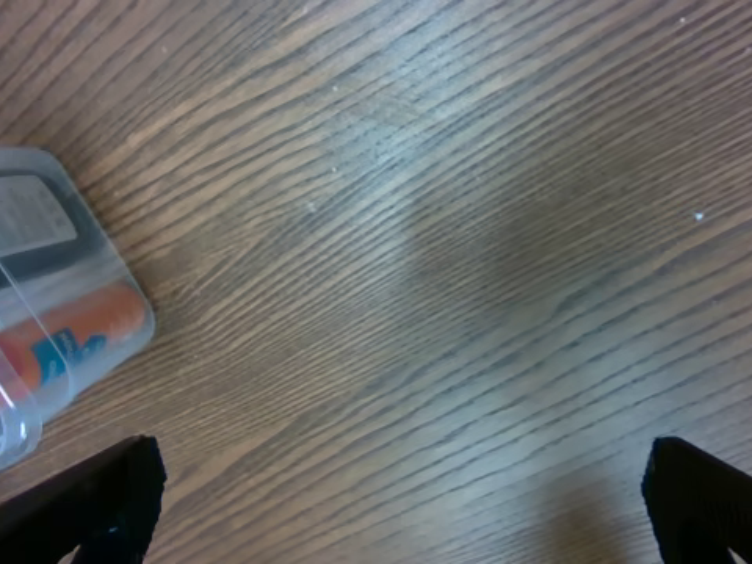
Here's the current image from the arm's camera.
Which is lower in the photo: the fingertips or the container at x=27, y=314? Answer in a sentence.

In the photo, the fingertips appear lower than the container at x=27, y=314.

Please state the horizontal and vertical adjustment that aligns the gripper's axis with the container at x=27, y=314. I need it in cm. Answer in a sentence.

Shift 14.2 cm to the left and 2.1 cm down.

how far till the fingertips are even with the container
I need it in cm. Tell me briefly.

9.8 cm forward.

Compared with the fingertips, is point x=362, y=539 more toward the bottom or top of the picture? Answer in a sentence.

Point x=362, y=539 is nearer the bottom of the picture than the fingertips.

